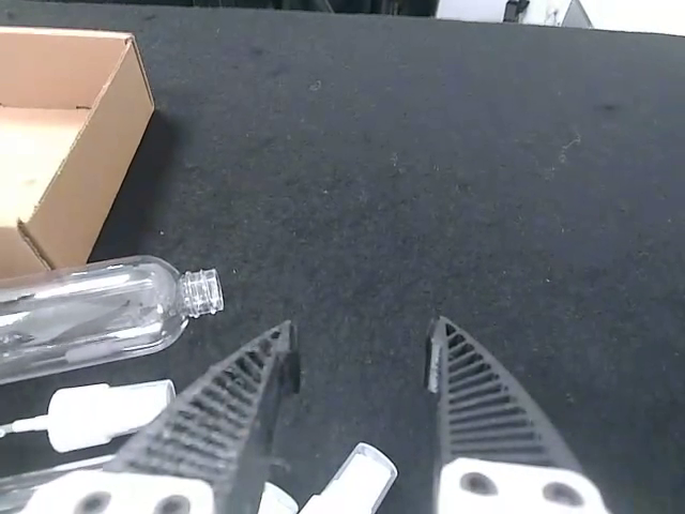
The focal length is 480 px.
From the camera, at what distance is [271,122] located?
0.984 feet

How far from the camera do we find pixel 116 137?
264mm

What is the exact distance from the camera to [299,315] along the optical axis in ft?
0.73

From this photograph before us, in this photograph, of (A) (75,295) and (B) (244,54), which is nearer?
(A) (75,295)

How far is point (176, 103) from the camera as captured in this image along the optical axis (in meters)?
0.31

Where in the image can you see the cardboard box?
(64,140)

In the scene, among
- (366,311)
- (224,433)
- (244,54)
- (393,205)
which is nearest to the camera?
(224,433)

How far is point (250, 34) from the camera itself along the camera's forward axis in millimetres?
360

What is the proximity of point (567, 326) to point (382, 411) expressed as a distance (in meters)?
0.09

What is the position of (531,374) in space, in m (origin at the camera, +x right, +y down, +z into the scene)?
(0.083, 0.052, 0.205)

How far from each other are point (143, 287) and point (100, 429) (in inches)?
2.13

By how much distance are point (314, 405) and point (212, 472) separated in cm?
11.9

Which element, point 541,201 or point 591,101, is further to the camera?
point 591,101

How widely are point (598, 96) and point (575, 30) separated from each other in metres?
0.08

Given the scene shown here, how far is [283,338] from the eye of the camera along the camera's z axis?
0.389 feet

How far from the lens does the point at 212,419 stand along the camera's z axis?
0.09 m

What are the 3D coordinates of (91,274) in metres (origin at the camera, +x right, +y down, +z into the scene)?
(-0.096, 0.009, 0.193)

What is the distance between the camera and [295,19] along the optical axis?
373 mm
